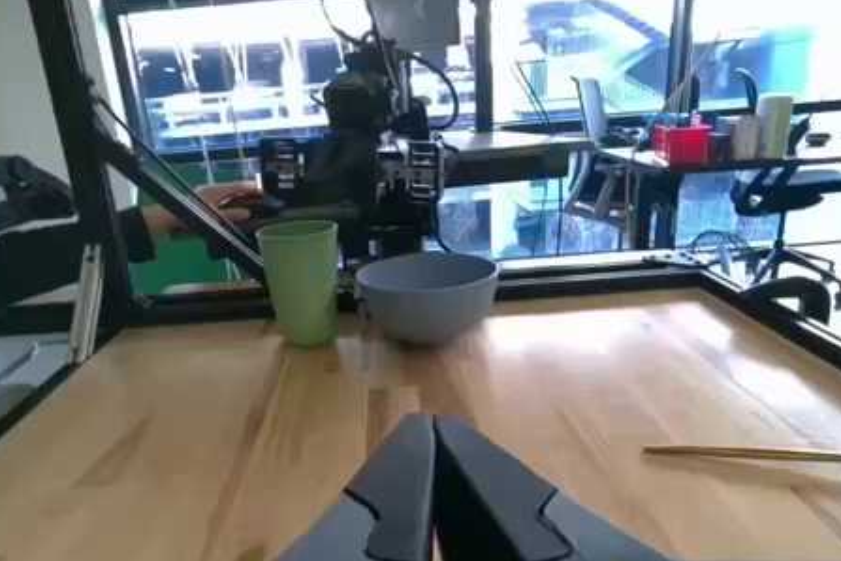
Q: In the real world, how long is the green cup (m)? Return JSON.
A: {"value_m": 0.137}
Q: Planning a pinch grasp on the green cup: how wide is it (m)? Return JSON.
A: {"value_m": 0.069}
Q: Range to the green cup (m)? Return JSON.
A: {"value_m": 0.618}
